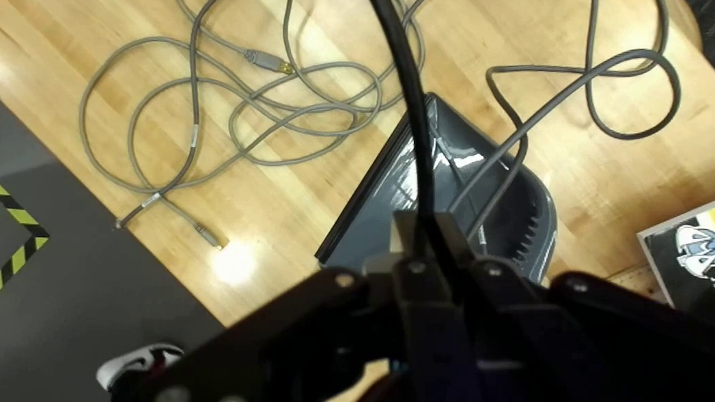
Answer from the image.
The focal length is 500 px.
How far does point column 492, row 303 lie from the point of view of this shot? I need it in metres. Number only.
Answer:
0.113
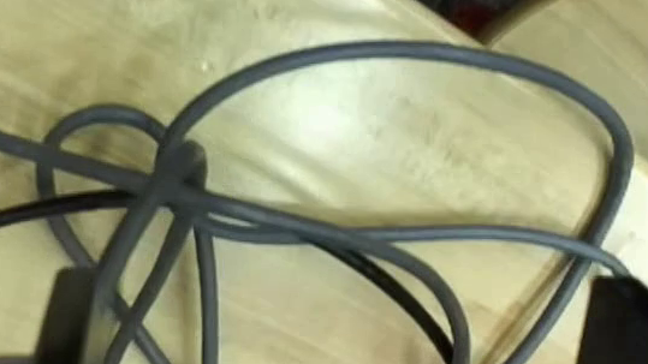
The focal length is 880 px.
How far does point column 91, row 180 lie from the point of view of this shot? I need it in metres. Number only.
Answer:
0.286
